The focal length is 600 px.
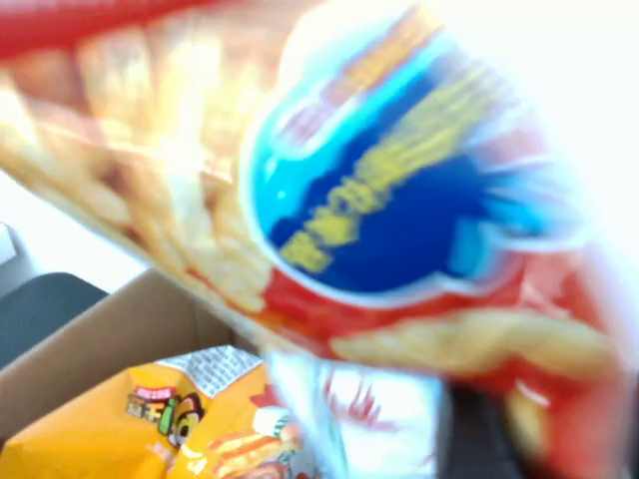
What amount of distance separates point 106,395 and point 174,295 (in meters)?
0.09

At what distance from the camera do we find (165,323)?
39.3cm

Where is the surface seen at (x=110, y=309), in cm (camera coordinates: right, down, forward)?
(-13.1, 3.6, 38.5)

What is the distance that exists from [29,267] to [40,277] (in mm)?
24

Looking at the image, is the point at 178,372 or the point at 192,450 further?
the point at 178,372

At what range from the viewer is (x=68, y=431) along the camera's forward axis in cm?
28.5

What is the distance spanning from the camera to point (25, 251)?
539mm

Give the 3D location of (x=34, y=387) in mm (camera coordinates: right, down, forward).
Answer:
(-161, 77, 348)

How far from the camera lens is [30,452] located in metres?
0.27

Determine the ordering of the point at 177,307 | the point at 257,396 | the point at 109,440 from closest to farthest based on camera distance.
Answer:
the point at 109,440
the point at 257,396
the point at 177,307

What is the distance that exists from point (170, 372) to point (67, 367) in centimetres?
8.0

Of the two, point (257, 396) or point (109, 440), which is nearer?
point (109, 440)

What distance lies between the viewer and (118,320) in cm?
38.9

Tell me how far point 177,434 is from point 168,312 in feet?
0.32

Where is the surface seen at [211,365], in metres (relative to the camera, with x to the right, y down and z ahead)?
(-0.060, 0.063, 0.339)

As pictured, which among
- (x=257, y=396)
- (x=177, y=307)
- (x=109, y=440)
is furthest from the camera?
(x=177, y=307)

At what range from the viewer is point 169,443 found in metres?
0.31

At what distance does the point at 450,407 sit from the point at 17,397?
12.14 inches

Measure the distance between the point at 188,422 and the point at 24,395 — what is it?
0.330ft

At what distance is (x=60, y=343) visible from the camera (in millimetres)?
366

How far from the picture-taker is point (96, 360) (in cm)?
38.6

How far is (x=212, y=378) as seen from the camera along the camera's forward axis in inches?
13.11

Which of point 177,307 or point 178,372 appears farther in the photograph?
point 177,307
